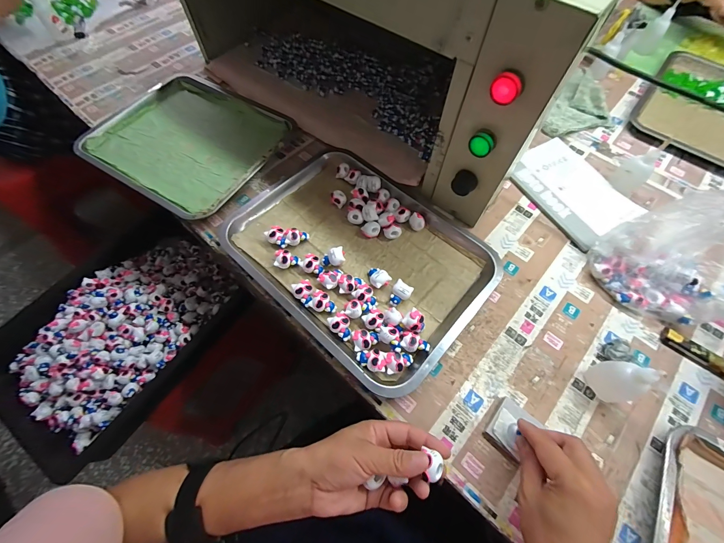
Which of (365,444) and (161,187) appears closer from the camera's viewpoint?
(365,444)

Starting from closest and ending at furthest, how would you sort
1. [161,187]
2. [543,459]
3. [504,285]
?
[543,459] → [504,285] → [161,187]

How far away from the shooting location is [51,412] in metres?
0.522

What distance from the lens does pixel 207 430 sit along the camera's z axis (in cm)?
81.7

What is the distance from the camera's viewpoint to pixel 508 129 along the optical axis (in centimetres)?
34.0

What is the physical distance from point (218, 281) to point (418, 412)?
473mm

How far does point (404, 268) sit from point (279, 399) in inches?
28.67

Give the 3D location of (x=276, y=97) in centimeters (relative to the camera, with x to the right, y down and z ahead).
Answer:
(-16.8, -34.4, 61.1)

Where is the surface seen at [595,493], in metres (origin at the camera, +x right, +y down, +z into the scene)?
(0.188, 0.178, 0.248)

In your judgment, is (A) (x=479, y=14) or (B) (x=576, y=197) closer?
(A) (x=479, y=14)

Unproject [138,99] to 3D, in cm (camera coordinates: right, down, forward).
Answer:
(-44.4, -34.2, 61.4)

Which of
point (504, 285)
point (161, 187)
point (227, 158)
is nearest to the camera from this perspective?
point (504, 285)

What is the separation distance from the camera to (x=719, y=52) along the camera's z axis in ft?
2.157

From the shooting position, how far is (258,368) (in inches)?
34.69

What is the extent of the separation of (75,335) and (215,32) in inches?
24.90

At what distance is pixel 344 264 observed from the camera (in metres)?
0.442

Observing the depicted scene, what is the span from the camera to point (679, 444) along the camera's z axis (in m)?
0.334

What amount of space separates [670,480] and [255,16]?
3.162 feet

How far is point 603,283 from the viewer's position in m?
0.435

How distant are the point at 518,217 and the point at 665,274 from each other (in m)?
0.196

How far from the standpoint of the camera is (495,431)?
0.347 metres

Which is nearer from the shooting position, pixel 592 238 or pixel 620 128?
pixel 592 238

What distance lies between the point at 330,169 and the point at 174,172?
0.258m
